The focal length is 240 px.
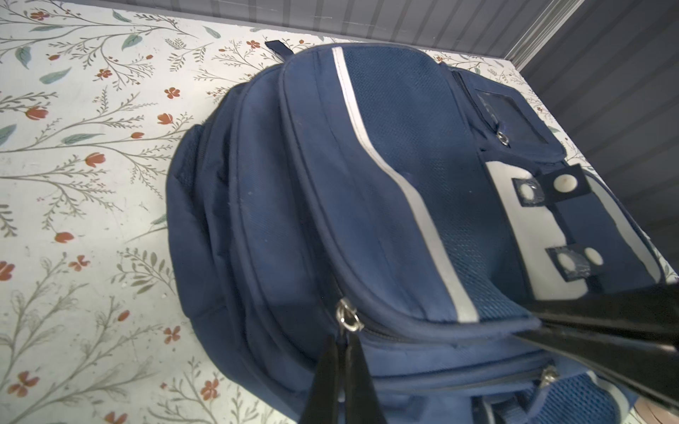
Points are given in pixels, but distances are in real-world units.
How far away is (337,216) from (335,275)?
0.080 ft

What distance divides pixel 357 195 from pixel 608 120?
0.681m

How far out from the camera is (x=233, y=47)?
34.6cm

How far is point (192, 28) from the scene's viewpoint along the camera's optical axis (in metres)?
0.339

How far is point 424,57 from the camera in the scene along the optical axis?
22.9 centimetres

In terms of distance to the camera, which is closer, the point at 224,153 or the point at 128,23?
the point at 224,153

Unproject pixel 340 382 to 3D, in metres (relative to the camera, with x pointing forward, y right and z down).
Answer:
(0.070, 0.000, 0.047)

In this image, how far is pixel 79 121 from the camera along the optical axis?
23.8 cm

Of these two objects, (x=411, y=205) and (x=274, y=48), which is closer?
(x=411, y=205)

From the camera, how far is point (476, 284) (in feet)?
0.347

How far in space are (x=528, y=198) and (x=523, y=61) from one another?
65.7 centimetres

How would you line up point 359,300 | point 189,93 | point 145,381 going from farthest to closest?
point 189,93 → point 145,381 → point 359,300

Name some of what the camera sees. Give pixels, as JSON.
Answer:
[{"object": "silver zipper ring", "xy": [347, 318]}]

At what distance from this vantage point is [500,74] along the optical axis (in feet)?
1.771

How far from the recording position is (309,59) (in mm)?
196

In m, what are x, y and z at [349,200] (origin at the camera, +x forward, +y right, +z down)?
(0.117, 0.005, -0.005)

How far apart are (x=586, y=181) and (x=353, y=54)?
7.75 inches

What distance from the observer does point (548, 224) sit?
0.167 meters
